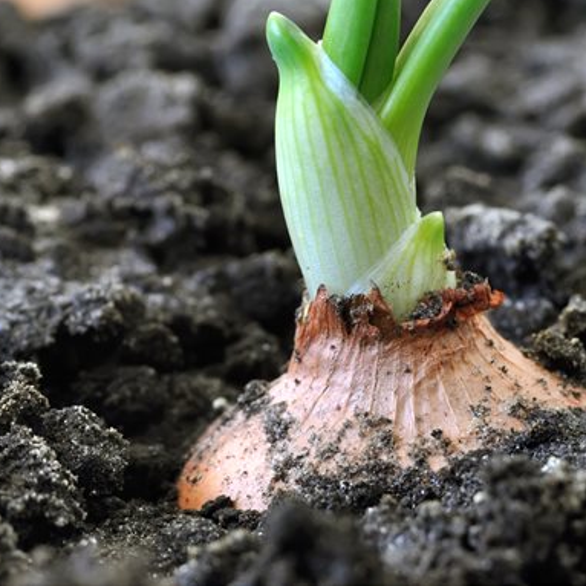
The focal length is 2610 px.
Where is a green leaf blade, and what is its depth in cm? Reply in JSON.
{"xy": [332, 169], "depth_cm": 29.1}
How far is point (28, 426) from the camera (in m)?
0.30
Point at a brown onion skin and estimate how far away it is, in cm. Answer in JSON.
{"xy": [374, 397], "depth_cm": 29.6}
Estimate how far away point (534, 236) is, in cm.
33.6
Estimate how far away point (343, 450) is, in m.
0.29
